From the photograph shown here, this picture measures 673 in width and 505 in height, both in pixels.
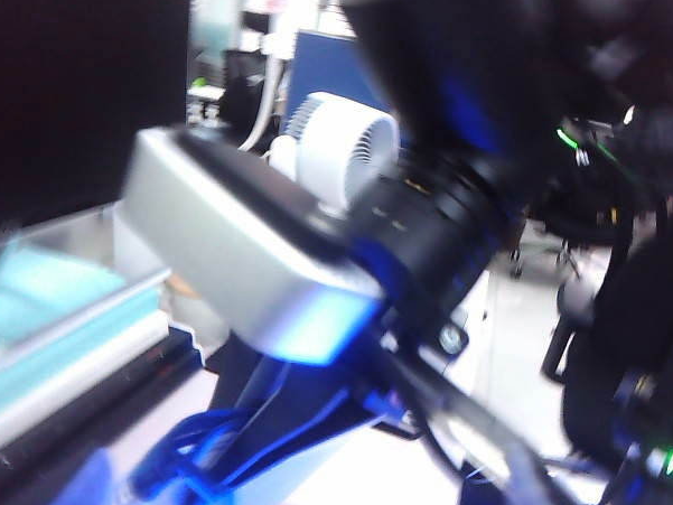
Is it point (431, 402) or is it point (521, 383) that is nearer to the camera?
point (431, 402)

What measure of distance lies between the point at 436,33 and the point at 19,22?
0.393 meters

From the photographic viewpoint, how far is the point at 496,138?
0.588 ft

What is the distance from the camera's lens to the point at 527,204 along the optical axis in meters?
0.197

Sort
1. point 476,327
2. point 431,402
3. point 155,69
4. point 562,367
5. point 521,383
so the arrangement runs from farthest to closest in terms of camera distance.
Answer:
point 521,383, point 562,367, point 476,327, point 155,69, point 431,402

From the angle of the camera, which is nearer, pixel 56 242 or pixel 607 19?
pixel 607 19

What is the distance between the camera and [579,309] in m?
1.129

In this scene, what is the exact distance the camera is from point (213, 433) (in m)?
0.181

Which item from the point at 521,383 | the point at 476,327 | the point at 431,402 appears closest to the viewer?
the point at 431,402

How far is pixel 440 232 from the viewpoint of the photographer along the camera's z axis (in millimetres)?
177

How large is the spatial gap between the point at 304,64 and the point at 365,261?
6.379 feet

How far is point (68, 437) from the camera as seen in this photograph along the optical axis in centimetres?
44.6

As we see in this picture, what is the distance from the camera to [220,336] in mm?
658

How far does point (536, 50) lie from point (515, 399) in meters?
2.022

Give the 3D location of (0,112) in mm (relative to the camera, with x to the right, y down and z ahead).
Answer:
(-265, -111, 413)

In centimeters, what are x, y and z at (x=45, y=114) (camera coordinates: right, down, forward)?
(-25.2, -11.9, 45.3)

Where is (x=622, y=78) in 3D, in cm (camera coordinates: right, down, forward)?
(10.7, -6.5, 18.9)

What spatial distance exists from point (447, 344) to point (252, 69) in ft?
11.635

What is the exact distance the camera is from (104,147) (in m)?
0.531

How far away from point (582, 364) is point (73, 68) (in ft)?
3.775

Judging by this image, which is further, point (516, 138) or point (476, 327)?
point (476, 327)

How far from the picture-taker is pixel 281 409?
17.5 cm

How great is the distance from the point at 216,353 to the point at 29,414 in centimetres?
23.7
